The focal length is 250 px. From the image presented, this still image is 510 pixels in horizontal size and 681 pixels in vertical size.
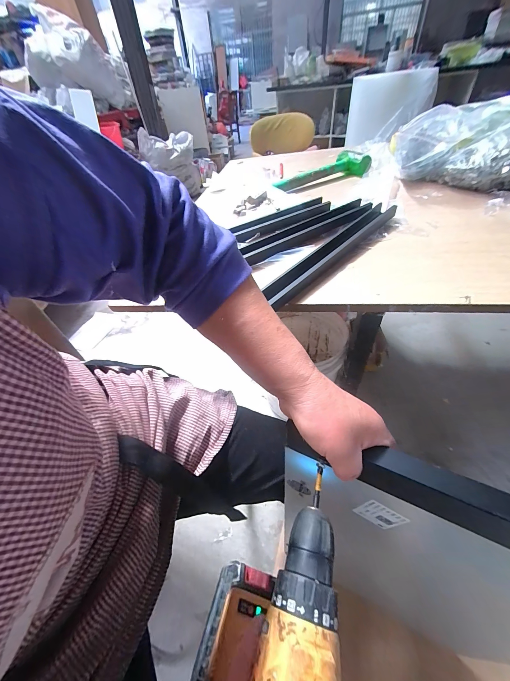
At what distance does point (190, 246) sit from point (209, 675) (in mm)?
428

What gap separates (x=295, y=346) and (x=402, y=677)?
842mm

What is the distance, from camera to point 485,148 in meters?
0.58

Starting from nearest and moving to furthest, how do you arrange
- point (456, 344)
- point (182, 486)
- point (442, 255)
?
point (182, 486), point (442, 255), point (456, 344)

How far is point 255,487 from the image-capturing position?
388mm

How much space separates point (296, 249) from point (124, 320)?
149.7 cm

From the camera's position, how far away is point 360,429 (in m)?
0.21

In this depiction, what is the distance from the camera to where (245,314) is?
222 mm

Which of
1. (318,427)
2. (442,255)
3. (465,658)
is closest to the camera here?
(318,427)

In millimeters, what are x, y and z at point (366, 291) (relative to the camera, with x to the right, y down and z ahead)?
(169, -74, 382)

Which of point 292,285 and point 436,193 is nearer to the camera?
point 292,285

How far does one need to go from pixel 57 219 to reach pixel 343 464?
26.3cm

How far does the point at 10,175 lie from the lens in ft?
0.40

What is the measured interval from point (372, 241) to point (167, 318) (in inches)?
55.54

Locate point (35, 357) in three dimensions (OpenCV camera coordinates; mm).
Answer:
(-132, 10, 151)

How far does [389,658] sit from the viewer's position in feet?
1.88

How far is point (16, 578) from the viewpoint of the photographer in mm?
139

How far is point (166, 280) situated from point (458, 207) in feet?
2.21

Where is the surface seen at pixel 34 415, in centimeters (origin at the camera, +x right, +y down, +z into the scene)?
(-12.4, 4.2, 14.2)

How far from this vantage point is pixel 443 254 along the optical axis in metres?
0.44

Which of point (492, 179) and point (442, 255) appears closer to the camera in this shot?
point (442, 255)

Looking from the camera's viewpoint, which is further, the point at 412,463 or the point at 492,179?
the point at 492,179

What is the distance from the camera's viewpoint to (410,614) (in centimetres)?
62.7
